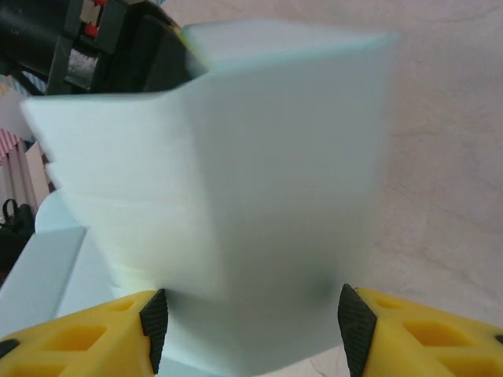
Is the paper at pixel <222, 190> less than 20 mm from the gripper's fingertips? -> No.
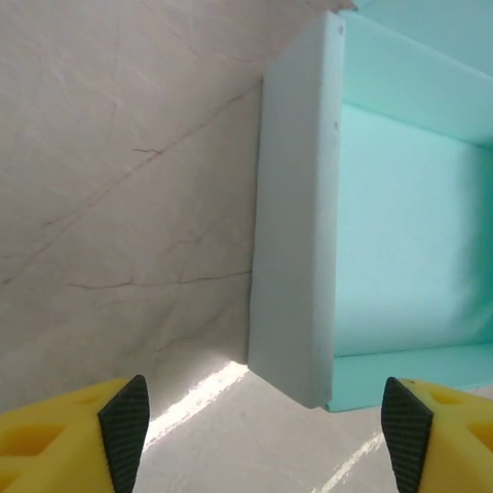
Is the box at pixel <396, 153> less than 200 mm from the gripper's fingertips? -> Yes.
